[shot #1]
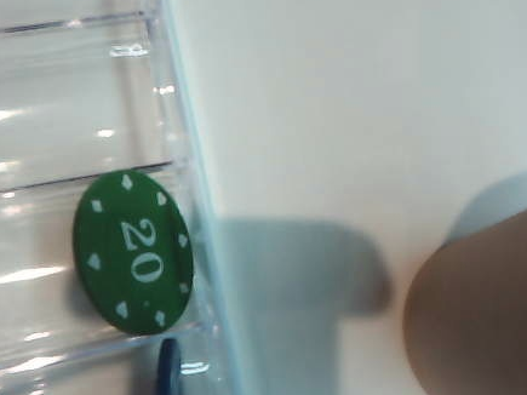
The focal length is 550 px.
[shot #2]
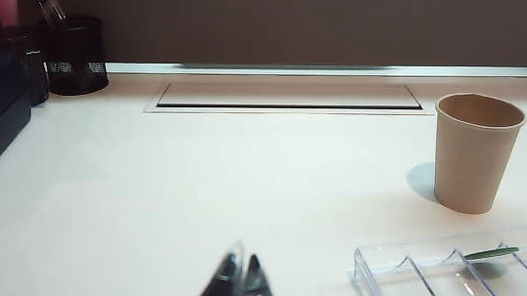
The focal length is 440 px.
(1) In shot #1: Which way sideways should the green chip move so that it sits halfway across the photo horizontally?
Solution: right
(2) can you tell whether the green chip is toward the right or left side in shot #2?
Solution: right
